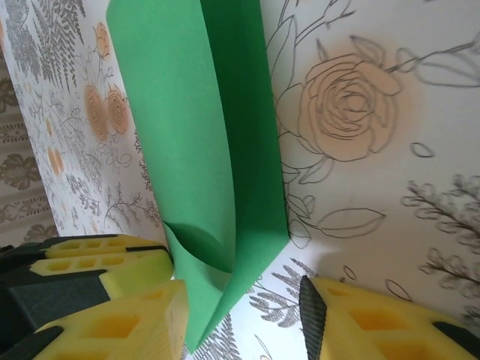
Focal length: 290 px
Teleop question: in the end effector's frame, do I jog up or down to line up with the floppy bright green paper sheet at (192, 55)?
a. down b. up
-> b. up
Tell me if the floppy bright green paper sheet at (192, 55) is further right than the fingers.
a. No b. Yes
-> a. No
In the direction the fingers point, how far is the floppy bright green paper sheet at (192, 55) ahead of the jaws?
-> 21 mm
